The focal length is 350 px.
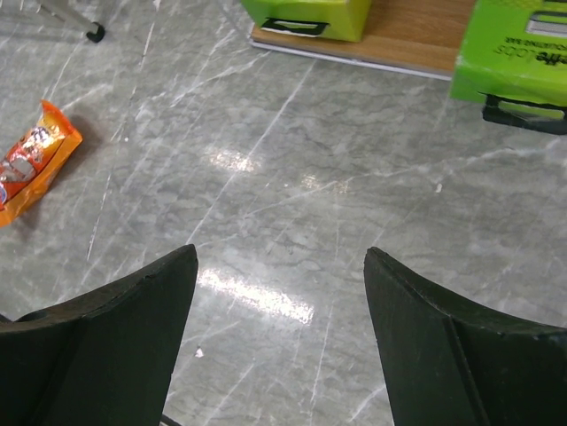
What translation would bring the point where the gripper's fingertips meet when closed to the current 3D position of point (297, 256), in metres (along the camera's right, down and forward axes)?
(0.012, 0.022, 0.161)

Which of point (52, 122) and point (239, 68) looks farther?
point (52, 122)

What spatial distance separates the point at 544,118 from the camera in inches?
8.61

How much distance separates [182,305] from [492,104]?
224mm

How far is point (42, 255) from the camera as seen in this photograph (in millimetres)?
423

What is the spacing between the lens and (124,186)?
0.39m

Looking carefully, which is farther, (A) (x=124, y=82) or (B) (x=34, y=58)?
(B) (x=34, y=58)

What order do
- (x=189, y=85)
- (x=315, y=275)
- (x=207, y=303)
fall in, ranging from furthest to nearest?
(x=189, y=85) → (x=207, y=303) → (x=315, y=275)

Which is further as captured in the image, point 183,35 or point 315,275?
point 183,35

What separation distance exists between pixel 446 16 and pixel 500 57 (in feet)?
0.29

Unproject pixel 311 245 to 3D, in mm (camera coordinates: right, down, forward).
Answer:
(19, 30, 307)

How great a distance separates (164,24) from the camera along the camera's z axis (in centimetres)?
38.7

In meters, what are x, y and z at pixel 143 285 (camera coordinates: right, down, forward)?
(-0.042, 0.021, 0.099)

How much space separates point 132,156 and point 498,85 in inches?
13.80

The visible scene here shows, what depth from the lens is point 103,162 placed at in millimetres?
400

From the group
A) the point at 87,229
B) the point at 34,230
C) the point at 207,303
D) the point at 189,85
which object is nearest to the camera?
the point at 207,303

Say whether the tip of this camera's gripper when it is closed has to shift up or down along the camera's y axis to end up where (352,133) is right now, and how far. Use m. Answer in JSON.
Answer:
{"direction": "up", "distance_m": 0.086}

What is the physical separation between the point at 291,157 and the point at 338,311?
0.466 ft

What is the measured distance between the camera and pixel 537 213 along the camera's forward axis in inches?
9.89

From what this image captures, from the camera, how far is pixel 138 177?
1.246 ft

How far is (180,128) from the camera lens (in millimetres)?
366

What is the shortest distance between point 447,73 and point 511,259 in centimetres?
15.0

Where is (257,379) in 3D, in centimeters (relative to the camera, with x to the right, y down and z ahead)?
(-3.0, 15.2, 31.3)

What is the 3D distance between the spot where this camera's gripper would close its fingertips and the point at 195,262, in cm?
3.6

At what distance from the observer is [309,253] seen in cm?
30.7

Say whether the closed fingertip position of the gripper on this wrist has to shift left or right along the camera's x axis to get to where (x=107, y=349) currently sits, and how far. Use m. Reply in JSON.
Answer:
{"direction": "left", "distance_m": 0.036}

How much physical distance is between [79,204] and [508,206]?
17.26 inches
